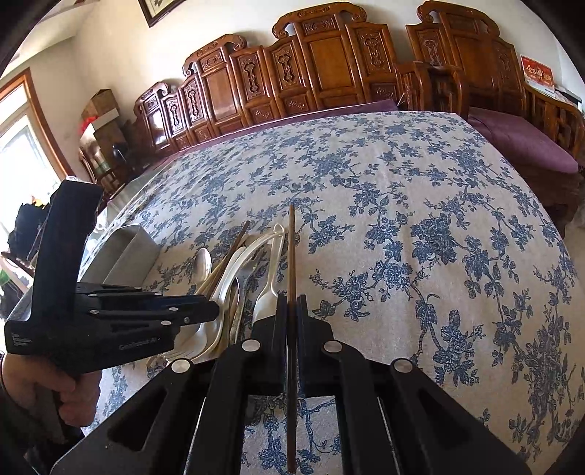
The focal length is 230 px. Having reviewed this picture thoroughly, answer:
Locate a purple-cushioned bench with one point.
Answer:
[523,146]

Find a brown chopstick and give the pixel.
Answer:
[291,249]

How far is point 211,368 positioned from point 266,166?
1.258ft

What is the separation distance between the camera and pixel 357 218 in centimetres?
23.8

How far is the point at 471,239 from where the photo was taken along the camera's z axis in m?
0.169

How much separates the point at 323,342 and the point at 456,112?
0.844 meters

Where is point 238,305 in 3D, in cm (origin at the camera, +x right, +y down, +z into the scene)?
(-4.8, 5.4, 19.8)

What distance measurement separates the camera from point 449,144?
29.6 centimetres

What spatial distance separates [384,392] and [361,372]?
1.4cm

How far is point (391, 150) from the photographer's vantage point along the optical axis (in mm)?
321

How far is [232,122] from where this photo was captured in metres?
1.254

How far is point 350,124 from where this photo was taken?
0.459 meters

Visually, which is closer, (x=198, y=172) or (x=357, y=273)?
(x=357, y=273)

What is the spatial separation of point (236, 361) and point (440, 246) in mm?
197

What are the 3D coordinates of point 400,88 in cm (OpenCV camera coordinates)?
(53.0, -76.6, 79.8)

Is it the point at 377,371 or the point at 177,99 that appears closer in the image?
the point at 377,371

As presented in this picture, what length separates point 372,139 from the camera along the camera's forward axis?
37.0cm

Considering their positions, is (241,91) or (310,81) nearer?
(310,81)

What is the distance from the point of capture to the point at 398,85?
82.2 centimetres
